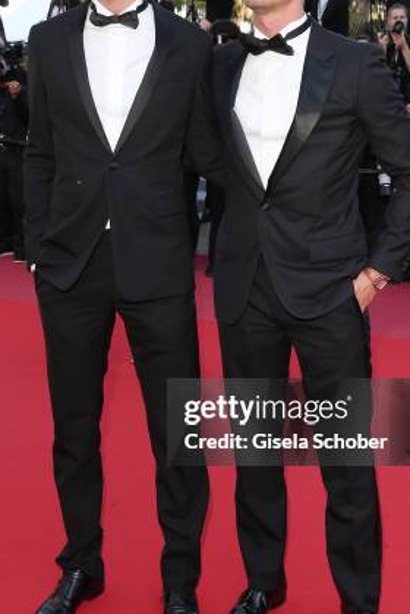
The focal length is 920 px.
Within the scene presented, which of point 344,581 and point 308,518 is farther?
point 308,518

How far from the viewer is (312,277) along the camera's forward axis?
228cm

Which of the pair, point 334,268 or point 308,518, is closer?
point 334,268

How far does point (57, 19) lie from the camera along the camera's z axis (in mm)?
2396

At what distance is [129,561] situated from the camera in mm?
2919

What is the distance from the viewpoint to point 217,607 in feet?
8.78

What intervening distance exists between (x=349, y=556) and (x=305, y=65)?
1278 mm

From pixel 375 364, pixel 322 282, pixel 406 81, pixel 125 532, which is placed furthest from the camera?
pixel 406 81

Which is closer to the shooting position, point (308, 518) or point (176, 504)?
point (176, 504)

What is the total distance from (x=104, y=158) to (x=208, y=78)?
13.7 inches

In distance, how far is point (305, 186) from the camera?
225 cm

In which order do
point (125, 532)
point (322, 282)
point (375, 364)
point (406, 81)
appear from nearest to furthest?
1. point (322, 282)
2. point (125, 532)
3. point (375, 364)
4. point (406, 81)

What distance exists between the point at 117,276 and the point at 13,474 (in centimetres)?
148

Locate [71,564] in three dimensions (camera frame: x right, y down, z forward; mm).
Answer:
(-382, 736, 2665)

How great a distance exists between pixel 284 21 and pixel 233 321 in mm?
771

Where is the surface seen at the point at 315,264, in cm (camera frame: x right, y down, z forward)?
(28, -11, 229)

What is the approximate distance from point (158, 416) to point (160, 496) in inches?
9.4

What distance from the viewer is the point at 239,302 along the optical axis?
2349 mm

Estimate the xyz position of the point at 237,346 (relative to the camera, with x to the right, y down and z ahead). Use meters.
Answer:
(0.09, 0.10, 2.41)

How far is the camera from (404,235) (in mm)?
2309

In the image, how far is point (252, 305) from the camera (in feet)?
7.76

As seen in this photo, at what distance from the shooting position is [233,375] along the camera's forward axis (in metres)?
2.45

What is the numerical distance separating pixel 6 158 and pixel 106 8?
19.2ft
